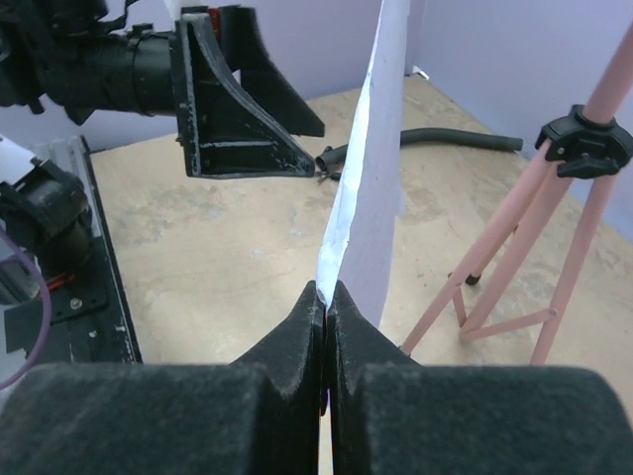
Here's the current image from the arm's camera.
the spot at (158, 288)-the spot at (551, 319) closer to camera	the spot at (551, 319)
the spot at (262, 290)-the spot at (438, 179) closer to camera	the spot at (262, 290)
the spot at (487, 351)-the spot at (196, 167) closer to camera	the spot at (196, 167)
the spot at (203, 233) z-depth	64.1 centimetres
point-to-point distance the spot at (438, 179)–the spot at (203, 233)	39.6 centimetres
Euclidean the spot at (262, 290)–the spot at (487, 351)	29.7 centimetres
